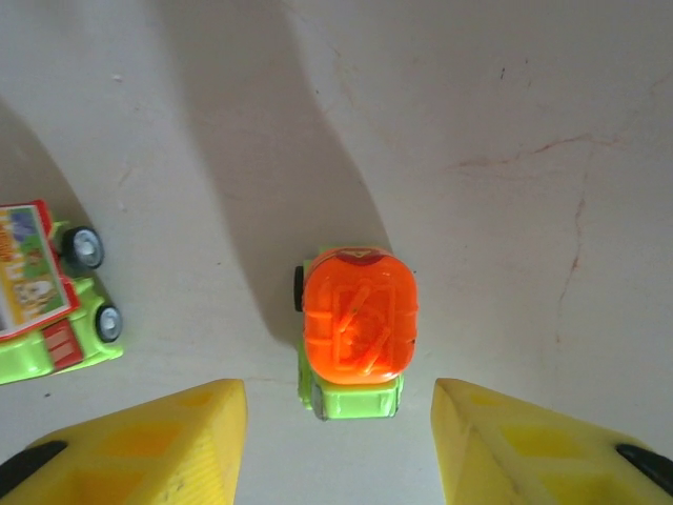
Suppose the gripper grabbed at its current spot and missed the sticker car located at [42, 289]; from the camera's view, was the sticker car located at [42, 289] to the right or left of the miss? left
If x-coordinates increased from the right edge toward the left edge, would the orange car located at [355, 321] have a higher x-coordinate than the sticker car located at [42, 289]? no
